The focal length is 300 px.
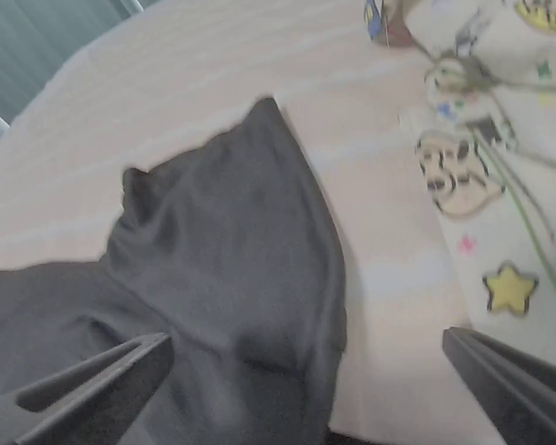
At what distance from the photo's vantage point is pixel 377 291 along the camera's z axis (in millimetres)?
125

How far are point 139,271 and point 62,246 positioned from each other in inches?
5.62

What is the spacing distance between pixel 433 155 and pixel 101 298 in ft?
0.711

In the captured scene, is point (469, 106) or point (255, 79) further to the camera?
point (255, 79)

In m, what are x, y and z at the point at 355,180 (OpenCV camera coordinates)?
(0.041, -0.022, 0.157)

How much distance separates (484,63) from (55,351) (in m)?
0.294

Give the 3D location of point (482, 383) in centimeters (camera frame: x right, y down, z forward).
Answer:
(5.5, 4.6, 6.9)

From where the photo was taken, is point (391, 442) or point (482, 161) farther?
point (482, 161)

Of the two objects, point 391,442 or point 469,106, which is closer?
point 391,442

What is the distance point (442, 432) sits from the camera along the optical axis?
8.9 centimetres

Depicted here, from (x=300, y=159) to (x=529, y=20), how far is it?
0.434ft

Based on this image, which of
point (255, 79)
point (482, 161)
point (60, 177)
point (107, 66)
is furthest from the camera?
point (107, 66)

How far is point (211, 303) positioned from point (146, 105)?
0.946ft

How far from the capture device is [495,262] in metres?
0.104

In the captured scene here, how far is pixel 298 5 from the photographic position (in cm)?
32.2

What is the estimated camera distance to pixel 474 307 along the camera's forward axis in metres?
0.102

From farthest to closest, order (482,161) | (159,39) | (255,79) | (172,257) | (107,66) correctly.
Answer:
1. (107,66)
2. (159,39)
3. (255,79)
4. (172,257)
5. (482,161)

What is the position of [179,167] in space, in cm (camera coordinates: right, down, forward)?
(-6.9, -3.7, 20.6)

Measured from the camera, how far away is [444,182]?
12.8 cm

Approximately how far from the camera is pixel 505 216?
109mm

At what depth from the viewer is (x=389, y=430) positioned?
9.7 cm

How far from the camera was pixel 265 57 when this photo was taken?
0.894 ft

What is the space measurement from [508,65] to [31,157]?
0.678m
